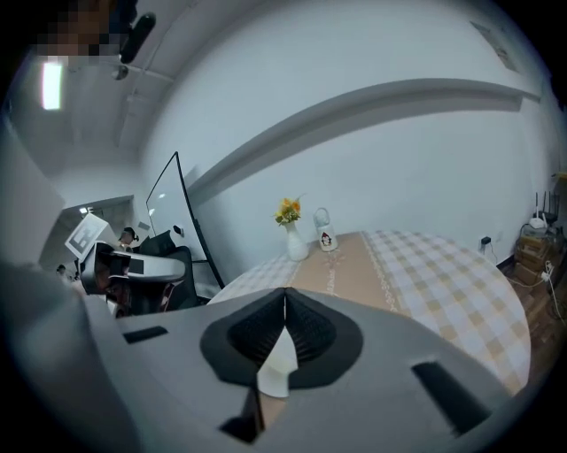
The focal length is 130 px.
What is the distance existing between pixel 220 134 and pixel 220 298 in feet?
3.453

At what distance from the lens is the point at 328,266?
515 millimetres

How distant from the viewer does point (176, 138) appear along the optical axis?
3.355 ft

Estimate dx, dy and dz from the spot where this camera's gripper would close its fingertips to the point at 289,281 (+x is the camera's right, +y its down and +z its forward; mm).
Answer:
(24, 182, 401)

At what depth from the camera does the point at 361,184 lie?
71.9 centimetres

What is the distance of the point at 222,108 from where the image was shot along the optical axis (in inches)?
29.96

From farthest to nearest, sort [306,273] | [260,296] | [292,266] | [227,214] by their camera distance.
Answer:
1. [227,214]
2. [292,266]
3. [306,273]
4. [260,296]

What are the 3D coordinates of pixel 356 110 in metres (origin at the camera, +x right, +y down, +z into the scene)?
(0.440, -0.696, 0.615)

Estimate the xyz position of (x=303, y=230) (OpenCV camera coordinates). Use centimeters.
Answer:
(12.9, 5.1, 92.6)

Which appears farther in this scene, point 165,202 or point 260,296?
point 165,202

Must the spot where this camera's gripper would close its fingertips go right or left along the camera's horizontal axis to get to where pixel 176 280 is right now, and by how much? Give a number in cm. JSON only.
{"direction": "left", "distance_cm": 14.4}

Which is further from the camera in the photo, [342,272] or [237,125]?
[237,125]

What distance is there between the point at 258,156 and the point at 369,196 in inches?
32.00

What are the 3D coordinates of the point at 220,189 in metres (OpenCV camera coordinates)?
(-0.590, -0.305, 1.129)

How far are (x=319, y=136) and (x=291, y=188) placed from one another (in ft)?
1.273

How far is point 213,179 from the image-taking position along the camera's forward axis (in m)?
1.131

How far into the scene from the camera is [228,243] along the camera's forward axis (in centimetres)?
124.5

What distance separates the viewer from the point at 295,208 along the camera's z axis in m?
0.563

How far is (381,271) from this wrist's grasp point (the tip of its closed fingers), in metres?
0.417

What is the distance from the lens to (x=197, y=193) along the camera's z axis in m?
1.265

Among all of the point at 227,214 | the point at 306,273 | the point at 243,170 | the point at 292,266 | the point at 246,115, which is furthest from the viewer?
the point at 227,214

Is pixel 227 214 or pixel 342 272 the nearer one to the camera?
pixel 342 272

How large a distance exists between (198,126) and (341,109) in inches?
44.60

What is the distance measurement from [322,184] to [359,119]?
0.481 metres

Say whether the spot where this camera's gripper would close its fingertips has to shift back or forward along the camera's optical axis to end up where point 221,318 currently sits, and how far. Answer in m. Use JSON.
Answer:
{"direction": "back", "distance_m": 0.048}

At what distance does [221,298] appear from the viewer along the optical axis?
50.9 centimetres

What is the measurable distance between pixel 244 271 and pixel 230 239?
0.343 m
